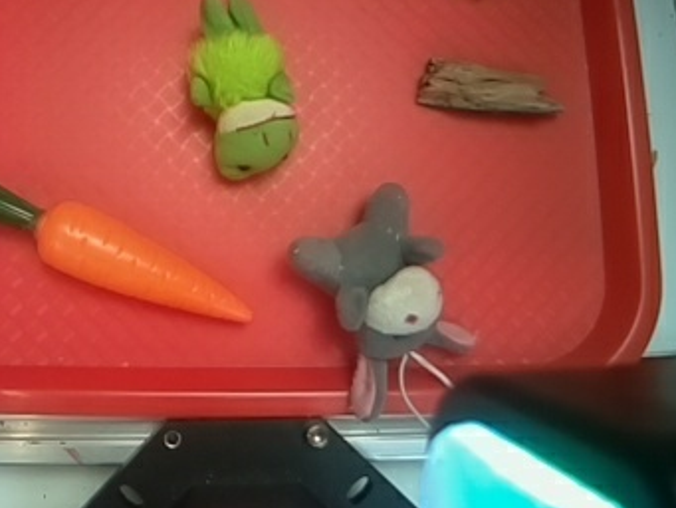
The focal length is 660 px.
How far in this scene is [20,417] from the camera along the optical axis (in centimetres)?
26.3

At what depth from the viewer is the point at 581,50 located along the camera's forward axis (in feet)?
1.097

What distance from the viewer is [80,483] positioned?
27.1cm

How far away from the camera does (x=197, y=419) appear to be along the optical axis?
0.883 ft

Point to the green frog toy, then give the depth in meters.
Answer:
(242, 84), 0.263 meters

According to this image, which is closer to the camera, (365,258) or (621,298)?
(365,258)

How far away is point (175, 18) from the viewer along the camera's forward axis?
0.286 meters

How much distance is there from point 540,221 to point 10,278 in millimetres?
241

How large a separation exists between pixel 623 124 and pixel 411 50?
102 mm

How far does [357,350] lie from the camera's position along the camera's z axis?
0.298m

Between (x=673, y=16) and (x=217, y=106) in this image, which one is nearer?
(x=217, y=106)

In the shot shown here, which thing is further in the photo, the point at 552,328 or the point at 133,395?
the point at 552,328

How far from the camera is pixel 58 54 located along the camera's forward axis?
0.273 metres

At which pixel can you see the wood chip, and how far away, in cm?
[488, 88], 30.4 cm

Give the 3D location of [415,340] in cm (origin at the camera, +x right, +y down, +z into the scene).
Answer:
(3.0, 3.4, 27.2)

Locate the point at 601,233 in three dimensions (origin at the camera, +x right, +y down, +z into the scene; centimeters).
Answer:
(12.2, -1.0, 33.0)

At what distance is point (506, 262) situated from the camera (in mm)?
318

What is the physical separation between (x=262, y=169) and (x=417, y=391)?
113mm

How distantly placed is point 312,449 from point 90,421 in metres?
0.095

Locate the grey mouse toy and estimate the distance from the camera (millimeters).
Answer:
(375, 278), 269 millimeters
